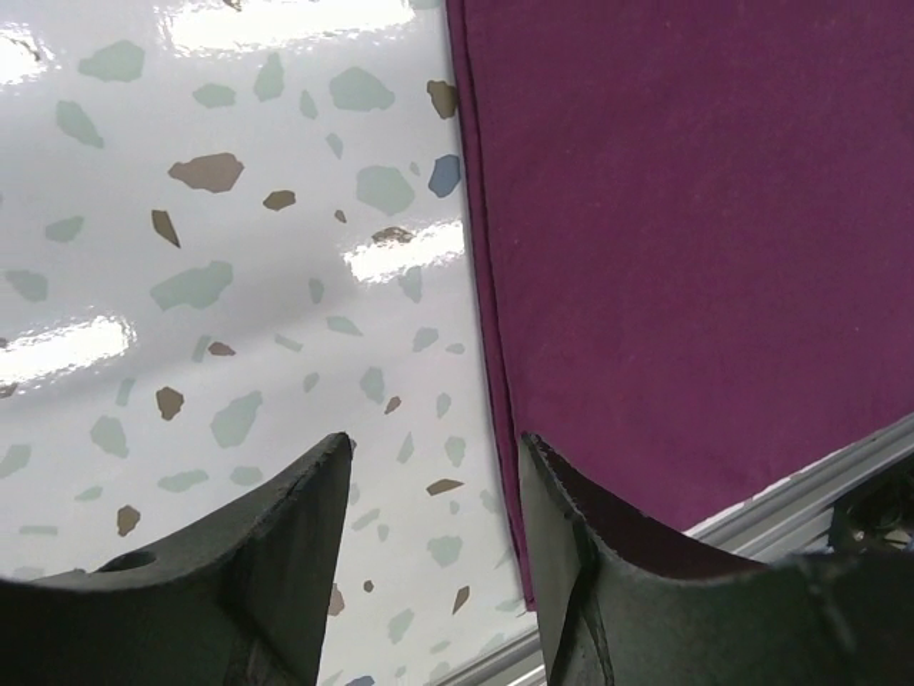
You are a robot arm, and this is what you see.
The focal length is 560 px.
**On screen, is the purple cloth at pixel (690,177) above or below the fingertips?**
The purple cloth at pixel (690,177) appears above the fingertips in the picture.

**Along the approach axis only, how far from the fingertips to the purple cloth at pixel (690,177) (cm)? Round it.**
Roughly 14 centimeters ahead of the tips.

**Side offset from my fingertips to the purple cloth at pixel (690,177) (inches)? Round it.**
Probably 4 inches to the right.

